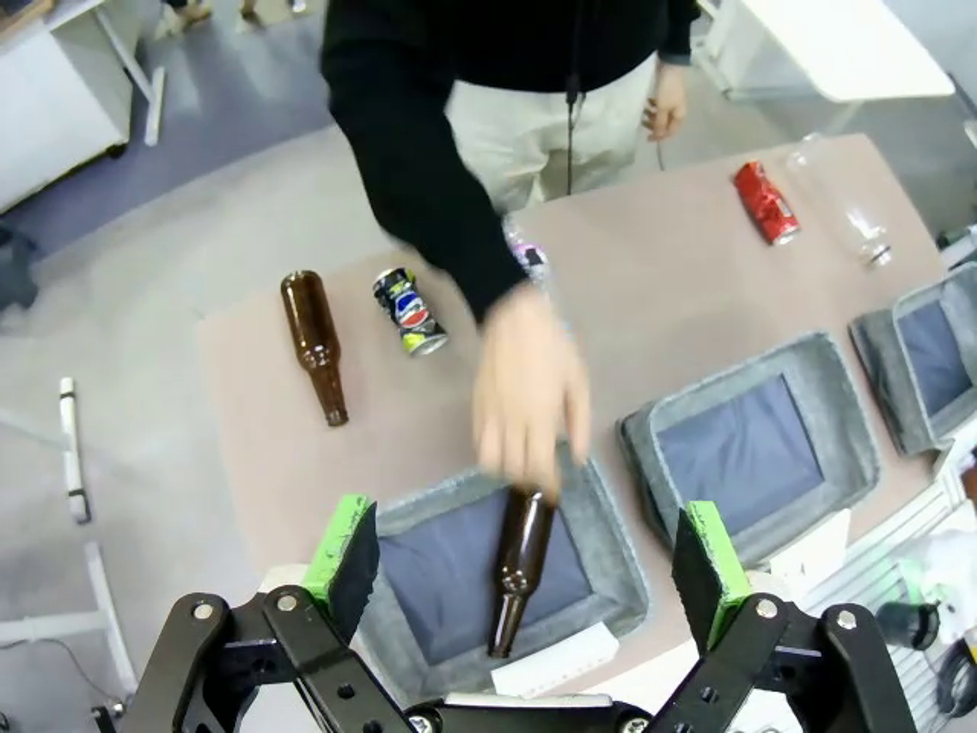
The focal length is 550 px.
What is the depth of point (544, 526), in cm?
56.2
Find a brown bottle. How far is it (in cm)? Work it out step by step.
Pixel: (313, 344)
Edge pixels: (295, 354), (339, 343)
Apparent span = √((339 − 295)² + (354 − 343)²) = 45 px
Real span ≈ 5.5 cm
Depth = focal length × real span / apparent span = 550 × 5.5 / 45 = 67.2 cm
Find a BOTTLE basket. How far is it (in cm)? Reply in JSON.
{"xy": [619, 581], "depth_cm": 57.5}
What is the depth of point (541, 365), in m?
0.432
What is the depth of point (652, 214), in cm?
73.6
